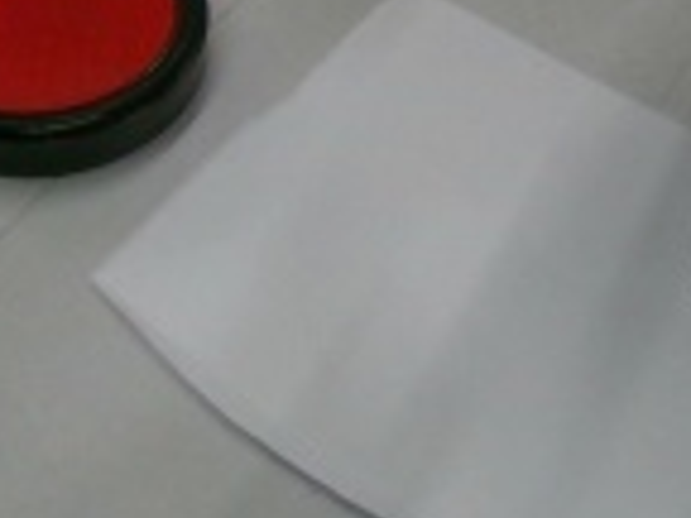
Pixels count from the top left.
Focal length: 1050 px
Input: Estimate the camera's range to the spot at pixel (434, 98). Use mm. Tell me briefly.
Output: 224 millimetres from the camera.
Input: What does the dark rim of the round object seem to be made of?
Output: The dark rim looks like it is made of plastic.
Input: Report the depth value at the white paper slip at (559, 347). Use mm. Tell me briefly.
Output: Roughly 194 millimetres.
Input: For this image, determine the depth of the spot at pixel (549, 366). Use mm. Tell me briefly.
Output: About 192 millimetres.
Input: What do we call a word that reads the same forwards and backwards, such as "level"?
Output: A word that reads the same in both directions is called a palindrome.
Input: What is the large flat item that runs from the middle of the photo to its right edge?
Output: A piece of white paper
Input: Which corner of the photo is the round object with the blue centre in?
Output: Top left, but its centre is red
